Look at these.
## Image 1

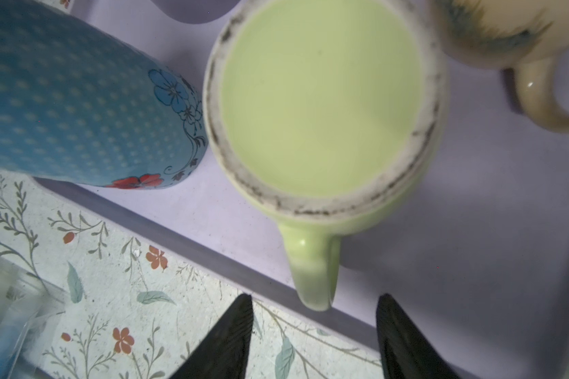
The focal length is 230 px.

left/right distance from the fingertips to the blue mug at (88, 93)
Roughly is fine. left: 9 centimeters
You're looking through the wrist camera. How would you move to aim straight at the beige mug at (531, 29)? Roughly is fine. right: 10 centimeters, up: 10 centimeters
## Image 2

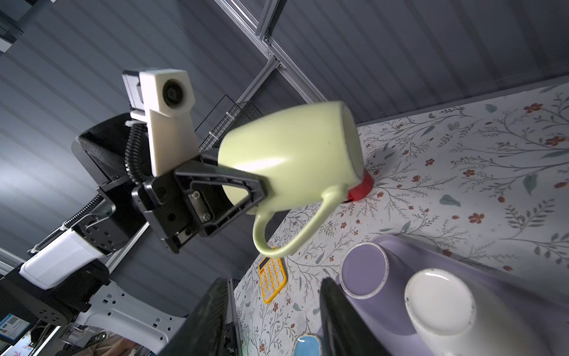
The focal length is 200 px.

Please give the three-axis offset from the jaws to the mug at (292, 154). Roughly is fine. right: 1 centimeter, up: 4 centimeters, forward: 6 centimeters
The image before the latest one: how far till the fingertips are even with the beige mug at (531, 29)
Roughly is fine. around 5 centimeters
